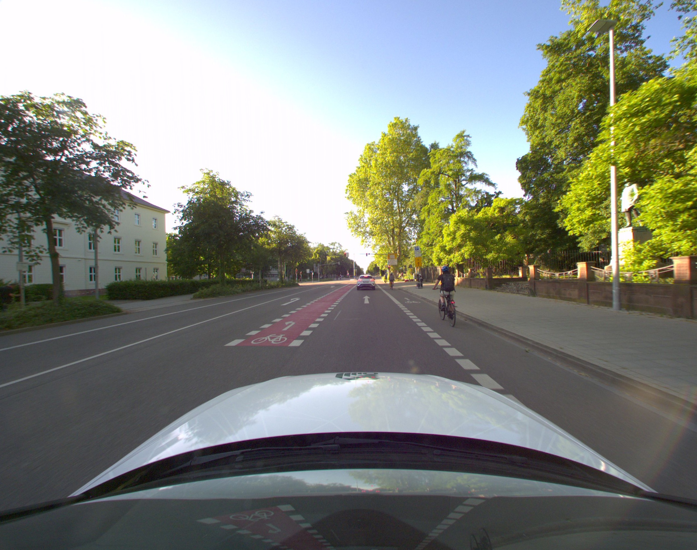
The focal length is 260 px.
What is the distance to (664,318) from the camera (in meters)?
6.40

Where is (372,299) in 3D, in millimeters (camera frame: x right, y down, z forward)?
(1119, 1494, 14982)

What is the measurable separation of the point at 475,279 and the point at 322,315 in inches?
558

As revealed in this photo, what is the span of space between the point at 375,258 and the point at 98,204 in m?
52.1

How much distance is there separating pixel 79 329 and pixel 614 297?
57.3 feet

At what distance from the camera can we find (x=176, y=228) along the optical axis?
72.0ft

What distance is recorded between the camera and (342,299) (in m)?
15.5

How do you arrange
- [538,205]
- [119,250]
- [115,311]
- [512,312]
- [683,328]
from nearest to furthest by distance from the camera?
[683,328] < [512,312] < [115,311] < [538,205] < [119,250]

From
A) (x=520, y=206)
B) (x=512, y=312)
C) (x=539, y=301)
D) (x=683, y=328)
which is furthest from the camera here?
(x=520, y=206)

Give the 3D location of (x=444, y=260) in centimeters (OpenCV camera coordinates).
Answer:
(822, -120, 2355)

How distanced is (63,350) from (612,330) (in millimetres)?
12142

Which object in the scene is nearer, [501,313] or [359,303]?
[501,313]

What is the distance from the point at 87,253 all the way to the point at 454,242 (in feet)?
138

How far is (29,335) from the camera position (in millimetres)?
8348

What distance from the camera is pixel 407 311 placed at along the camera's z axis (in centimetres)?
1018

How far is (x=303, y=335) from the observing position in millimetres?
6759

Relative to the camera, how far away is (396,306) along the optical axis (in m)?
11.9

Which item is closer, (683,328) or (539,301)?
(683,328)

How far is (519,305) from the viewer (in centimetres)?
985

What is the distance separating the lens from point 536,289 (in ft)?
40.5

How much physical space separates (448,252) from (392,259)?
2584 cm

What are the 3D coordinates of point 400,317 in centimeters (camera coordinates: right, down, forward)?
(162, 149, 899)

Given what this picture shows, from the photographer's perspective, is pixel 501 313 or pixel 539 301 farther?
pixel 539 301
